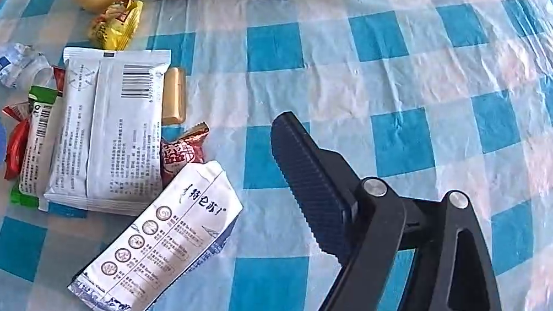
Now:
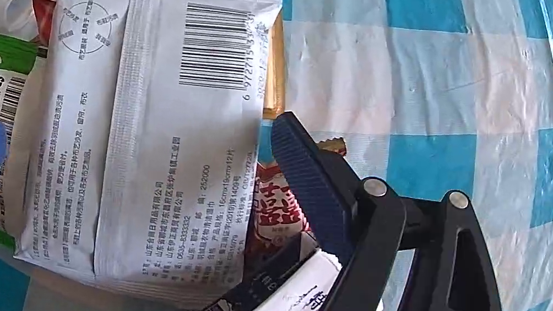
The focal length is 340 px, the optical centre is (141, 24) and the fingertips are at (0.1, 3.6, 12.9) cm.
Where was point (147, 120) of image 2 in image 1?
[108, 114]
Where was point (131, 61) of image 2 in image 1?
[100, 91]
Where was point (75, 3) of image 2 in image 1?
[75, 67]
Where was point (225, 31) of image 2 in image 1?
[140, 75]
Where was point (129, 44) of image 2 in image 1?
[99, 84]
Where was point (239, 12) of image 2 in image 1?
[147, 66]
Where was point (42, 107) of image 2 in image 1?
[61, 115]
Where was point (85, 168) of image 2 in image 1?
[82, 137]
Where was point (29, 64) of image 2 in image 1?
[53, 99]
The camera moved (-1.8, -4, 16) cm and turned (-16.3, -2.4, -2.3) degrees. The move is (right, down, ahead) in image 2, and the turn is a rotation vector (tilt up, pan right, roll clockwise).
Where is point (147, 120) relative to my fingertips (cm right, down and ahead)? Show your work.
In image 1: (108, 114)
Lens distortion: small
Corrected for the turn = (108, 114) rotated by (16.3, 2.4, 2.3) degrees = (122, 14)
Parallax in y = 14 − 120 = -106 px
Pixels from centre = 14 − 24 = -10 px
Depth = (focal length × move down − pixels from centre × move ahead) ÷ parallax = (340 × (-4) − (-10) × 16) ÷ (-106) = (-1360 − (-160)) ÷ (-106) = -1200 ÷ (-106) = 11.3 cm
Right of the camera = (x − centre x) × depth ÷ focal length = (147 − 141) × 11.3 ÷ 340 = 0.2 cm
Down from the camera = (y − centre y) × depth ÷ focal length = (120 − 24) × 11.3 ÷ 340 = 3.2 cm
Offset = (right, down, depth) − fingertips = (0.2, 3.2, 11.3) − (0.1, 3.6, 12.9) = (0.1, -0.4, -1.6) cm
Between the fingers? yes
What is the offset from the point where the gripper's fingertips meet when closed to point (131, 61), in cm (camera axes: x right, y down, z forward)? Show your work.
In image 1: (100, 91)
Lens distortion: small
Corrected for the turn = (100, 91) rotated by (16.3, 2.4, 2.3) degrees = (114, -8)
Parallax in y = -8 − 61 = -69 px
Pixels from centre = -8 − 24 = -32 px
Depth = (focal length × move down − pixels from centre × move ahead) ÷ parallax = (340 × (-4) − (-32) × 16) ÷ (-69) = (-1360 − (-512)) ÷ (-69) = -848 ÷ (-69) = 12.3 cm
Right of the camera = (x − centre x) × depth ÷ focal length = (131 − 141) × 12.3 ÷ 340 = -0.4 cm
Down from the camera = (y − centre y) × depth ÷ focal length = (61 − 24) × 12.3 ÷ 340 = 1.3 cm
Offset = (right, down, depth) − fingertips = (-0.4, 1.3, 12.3) − (0.1, 3.6, 12.9) = (-0.5, -2.3, -0.6) cm
Between the fingers? no
